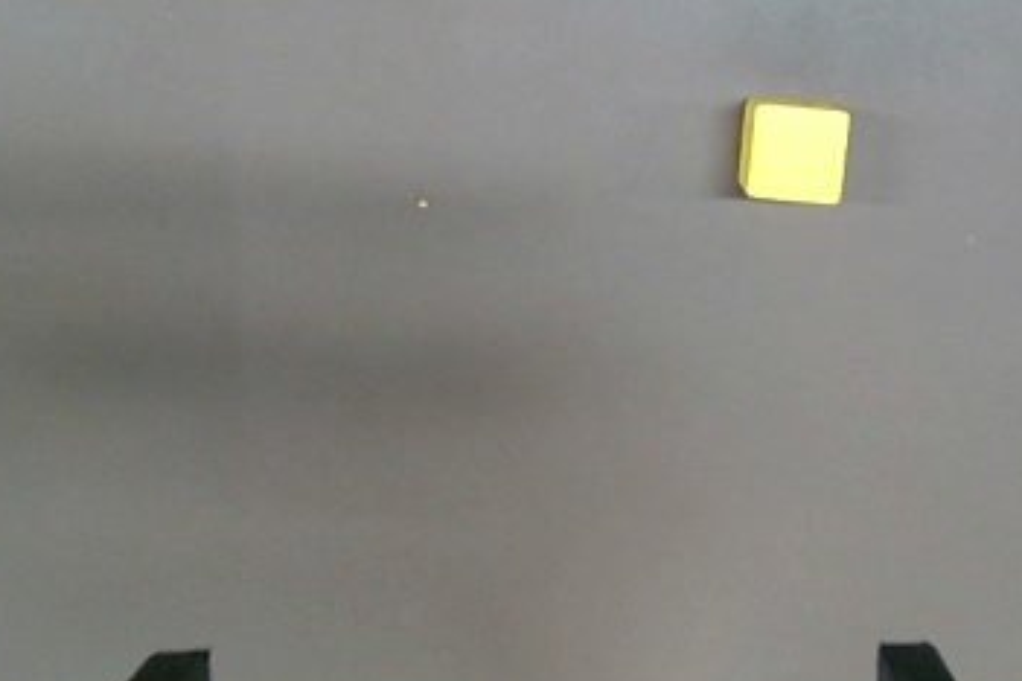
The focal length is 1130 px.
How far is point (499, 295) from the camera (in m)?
0.654
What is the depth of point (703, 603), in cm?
68.9
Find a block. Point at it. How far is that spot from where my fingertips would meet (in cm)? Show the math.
Where the fingertips would meet: at (547, 667), depth ≈ 16.4 cm
Block: at (796, 152), depth ≈ 59.4 cm
Ahead = object depth - fingertip depth = 59.4 - 16.4 = 43.0 cm
Right of the fingertips ≈ 10.2 cm
Down from the fingertips ≈ -11.5 cm
Distance = sqrt(ahead^2 + right^2 + down^2) = sqrt(43.0^2 + 10.2^2 + (-11.5)^2) = 45.7 cm
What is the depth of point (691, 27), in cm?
62.2
